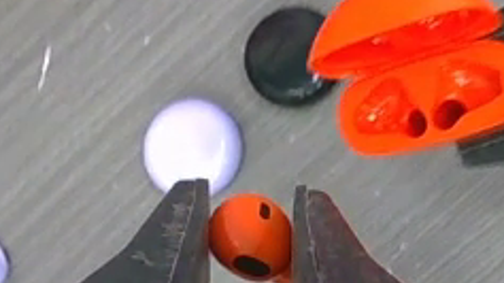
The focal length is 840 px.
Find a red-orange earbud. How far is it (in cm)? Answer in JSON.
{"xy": [247, 226], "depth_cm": 14.1}
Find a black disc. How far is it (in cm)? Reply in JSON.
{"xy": [281, 39], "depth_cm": 39.5}
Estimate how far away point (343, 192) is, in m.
0.393
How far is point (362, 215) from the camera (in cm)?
38.8
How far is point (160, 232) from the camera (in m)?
0.116
